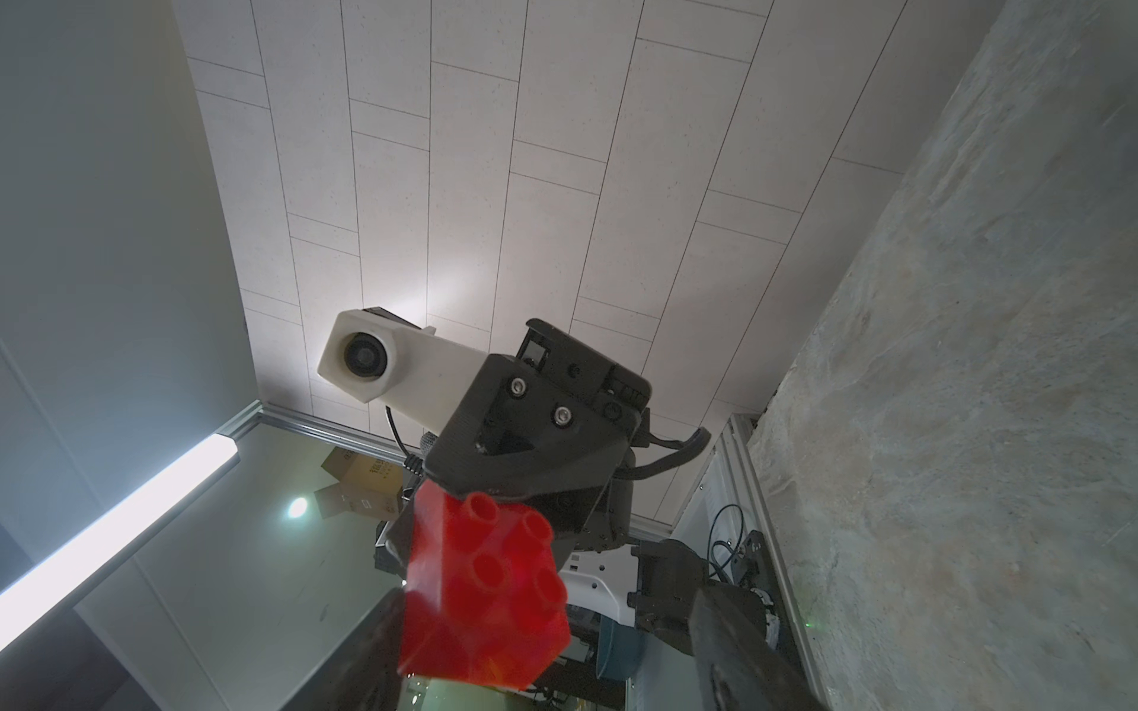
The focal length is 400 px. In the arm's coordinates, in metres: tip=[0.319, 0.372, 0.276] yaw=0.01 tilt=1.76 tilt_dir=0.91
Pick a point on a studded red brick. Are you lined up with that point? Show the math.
Studded red brick: pixel (486, 585)
Going straight down, the gripper lands at: (554, 603)
Gap right in the picture ≈ 0.001 m
Gap up in the picture ≈ -0.007 m, after correcting for the viewing angle (in raw pixels, the point is above the landing spot)
Picture right, in the arm's axes = (cos(yaw), sin(yaw)) = (cos(0.01), sin(0.01)) = (1.000, 0.010)
Picture up, in the arm's axes = (-sin(yaw), cos(yaw)) = (-0.010, 1.000)
Move = gap right × picture right + gap up × picture up = 0.001 × (1.000, 0.010) + (-0.007) × (-0.010, 1.000) = (0.001, -0.007) m
Target = tip + move = (0.319, 0.372) + (0.001, -0.007) = (0.320, 0.365) m
Length of the move = √(0.001² + (-0.007)²) = 0.007 m
Lined up (within 0.02 m)? 0.007 < 0.02, so yes
